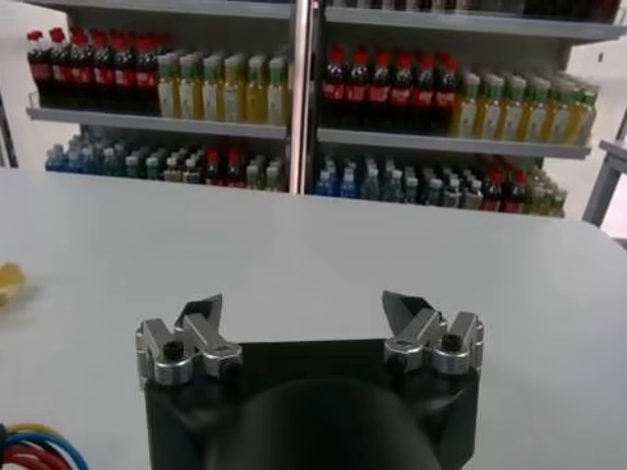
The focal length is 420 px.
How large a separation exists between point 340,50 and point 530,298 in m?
1.11

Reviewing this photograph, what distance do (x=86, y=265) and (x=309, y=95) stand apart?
0.99m

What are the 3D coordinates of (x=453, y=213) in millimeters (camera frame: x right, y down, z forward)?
(200, -30, 603)

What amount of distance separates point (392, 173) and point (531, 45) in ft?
2.40

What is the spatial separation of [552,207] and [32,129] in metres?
2.43

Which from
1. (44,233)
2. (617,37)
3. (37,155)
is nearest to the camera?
(44,233)

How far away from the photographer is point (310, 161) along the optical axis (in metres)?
1.36

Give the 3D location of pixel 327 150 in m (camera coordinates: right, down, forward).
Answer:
(0.053, -0.322, 1.614)

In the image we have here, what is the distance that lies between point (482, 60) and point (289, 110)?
31.78 inches

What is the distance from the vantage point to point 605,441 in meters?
0.27

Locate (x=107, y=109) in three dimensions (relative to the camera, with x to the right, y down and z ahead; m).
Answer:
(-0.690, -0.421, 1.419)

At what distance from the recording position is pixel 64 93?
143.6 centimetres

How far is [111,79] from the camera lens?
139.2 cm

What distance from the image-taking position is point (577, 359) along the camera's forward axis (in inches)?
13.53

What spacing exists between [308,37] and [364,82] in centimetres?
24.7

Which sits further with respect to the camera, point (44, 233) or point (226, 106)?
point (226, 106)

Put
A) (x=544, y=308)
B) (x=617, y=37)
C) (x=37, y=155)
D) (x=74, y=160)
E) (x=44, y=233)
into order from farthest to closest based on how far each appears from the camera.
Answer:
(x=37, y=155)
(x=74, y=160)
(x=617, y=37)
(x=44, y=233)
(x=544, y=308)

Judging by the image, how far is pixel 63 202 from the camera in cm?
55.5

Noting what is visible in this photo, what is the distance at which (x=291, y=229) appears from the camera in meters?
0.53

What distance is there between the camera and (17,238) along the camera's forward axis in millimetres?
464

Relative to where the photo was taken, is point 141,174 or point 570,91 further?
point 141,174

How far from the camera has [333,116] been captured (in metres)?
1.40

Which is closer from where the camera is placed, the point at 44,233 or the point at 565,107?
the point at 44,233
